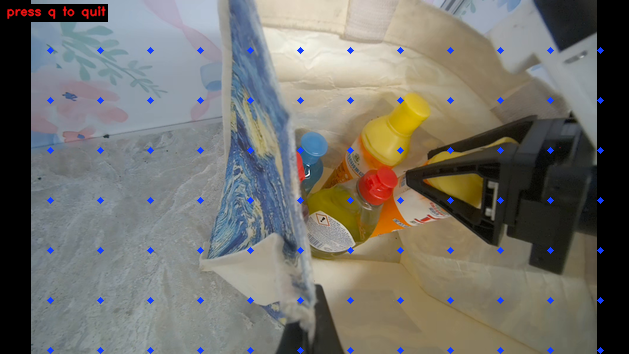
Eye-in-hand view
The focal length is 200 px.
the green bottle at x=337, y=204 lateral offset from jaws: 3 centimetres right
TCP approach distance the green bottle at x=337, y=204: 12 centimetres
